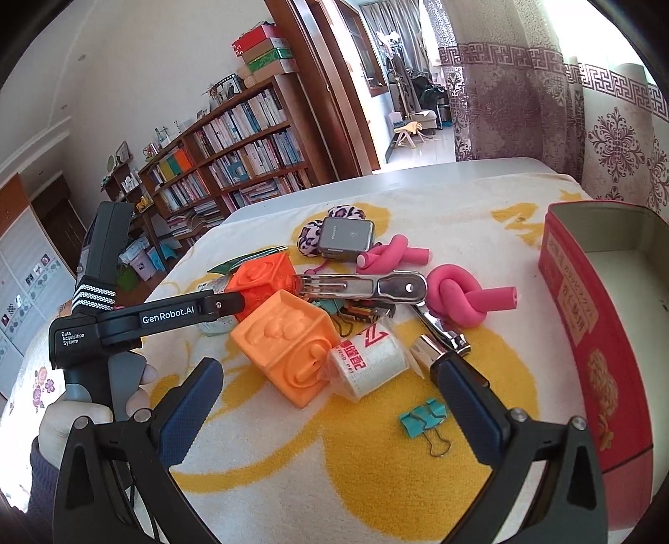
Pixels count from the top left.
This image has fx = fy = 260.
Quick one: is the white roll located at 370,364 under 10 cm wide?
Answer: yes
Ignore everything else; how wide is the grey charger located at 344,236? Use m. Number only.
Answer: 0.057
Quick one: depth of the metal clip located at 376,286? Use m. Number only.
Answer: 0.181
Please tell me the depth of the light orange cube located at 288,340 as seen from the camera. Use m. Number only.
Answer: 0.154
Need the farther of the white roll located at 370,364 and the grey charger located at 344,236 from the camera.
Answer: grey charger
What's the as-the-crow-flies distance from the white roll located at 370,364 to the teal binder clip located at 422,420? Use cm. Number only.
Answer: 4.7
